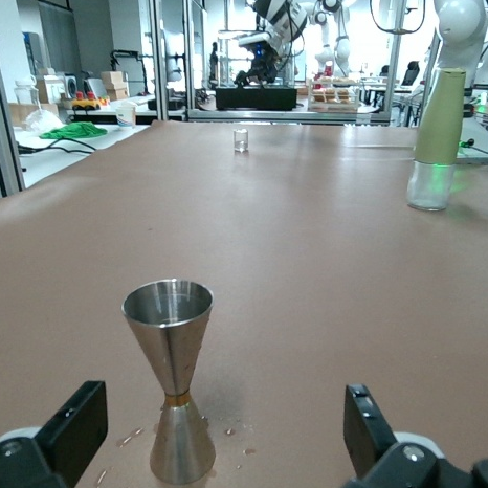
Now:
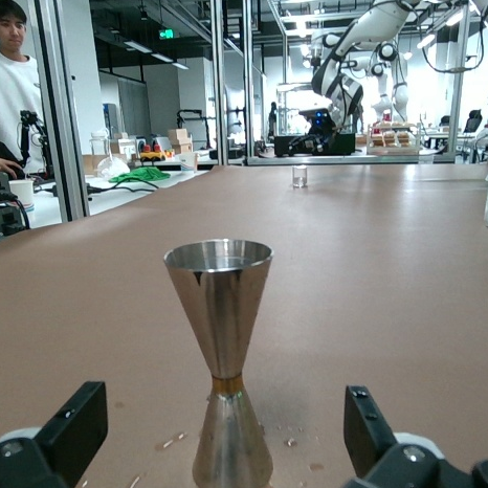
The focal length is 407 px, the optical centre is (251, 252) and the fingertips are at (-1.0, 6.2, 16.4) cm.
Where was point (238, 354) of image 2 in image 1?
[186, 378]
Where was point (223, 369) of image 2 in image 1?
[174, 389]
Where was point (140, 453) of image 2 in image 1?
[104, 450]
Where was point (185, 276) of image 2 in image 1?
[141, 328]
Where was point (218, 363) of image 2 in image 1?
[170, 386]
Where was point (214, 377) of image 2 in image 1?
[166, 394]
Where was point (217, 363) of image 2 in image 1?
[169, 386]
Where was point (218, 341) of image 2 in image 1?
[170, 371]
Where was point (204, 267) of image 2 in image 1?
[156, 310]
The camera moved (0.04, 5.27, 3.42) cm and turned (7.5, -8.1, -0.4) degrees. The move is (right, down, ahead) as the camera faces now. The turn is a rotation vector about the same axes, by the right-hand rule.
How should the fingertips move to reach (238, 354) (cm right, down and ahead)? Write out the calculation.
In image 1: (186, 378)
Lens distortion: small
With the camera's turn undone = (186, 378) rotated by (-7.5, 8.1, 0.4) degrees = (241, 437)
Shift in y = 437 − 354 = 83 px
Pixels from centre = 437 − 252 = 185 px
Depth = (focal length × move down − pixels from centre × move ahead) ÷ shift = (407 × 5.27 − 185 × 3.42) ÷ 83 = (2144.89 − 632.7) ÷ 83 = 1512.19 ÷ 83 = 18.2 cm
Right of the camera = (x − centre x) × depth ÷ focal length = (238 − 251) × 18.2 ÷ 407 = -0.6 cm
Down from the camera = (y − centre y) × depth ÷ focal length = (354 − 252) × 18.2 ÷ 407 = 4.6 cm
Offset = (right, down, depth) − fingertips = (-0.6, 4.6, 18.2) − (-1.0, 6.2, 16.4) = (0.4, -1.6, 1.8) cm
Between the fingers? no
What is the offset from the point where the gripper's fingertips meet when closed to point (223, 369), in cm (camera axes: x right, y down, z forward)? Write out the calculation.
In image 1: (174, 389)
Lens distortion: small
With the camera's turn undone = (174, 389) rotated by (-7.5, 8.1, 0.4) degrees = (229, 448)
Shift in y = 448 − 369 = 79 px
Pixels from centre = 448 − 252 = 196 px
Depth = (focal length × move down − pixels from centre × move ahead) ÷ shift = (407 × 5.27 − 196 × 3.42) ÷ 79 = (2144.89 − 670.32) ÷ 79 = 1474.57 ÷ 79 = 18.7 cm
Right of the camera = (x − centre x) × depth ÷ focal length = (223 − 251) × 18.7 ÷ 407 = -1.3 cm
Down from the camera = (y − centre y) × depth ÷ focal length = (369 − 252) × 18.7 ÷ 407 = 5.4 cm
Offset = (right, down, depth) − fingertips = (-1.3, 5.4, 18.7) − (-1.0, 6.2, 16.4) = (-0.3, -0.8, 2.3) cm
Between the fingers? no
